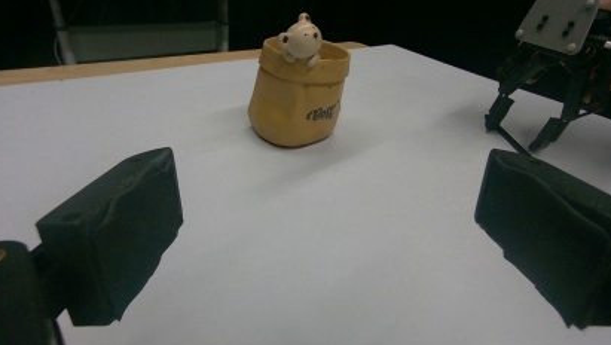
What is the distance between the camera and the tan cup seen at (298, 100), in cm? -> Along the camera's viewing axis, the tan cup seen at (298, 100) is 26.0 cm out.
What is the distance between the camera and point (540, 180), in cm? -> Along the camera's viewing axis, point (540, 180) is 7.1 cm out.
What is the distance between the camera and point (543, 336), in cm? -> Along the camera's viewing axis, point (543, 336) is 16.7 cm out.
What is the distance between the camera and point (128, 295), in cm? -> Along the camera's viewing axis, point (128, 295) is 6.9 cm out.
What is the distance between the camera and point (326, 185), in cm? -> Along the camera's viewing axis, point (326, 185) is 25.2 cm out.
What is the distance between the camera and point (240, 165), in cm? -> Along the camera's viewing axis, point (240, 165) is 25.7 cm out.
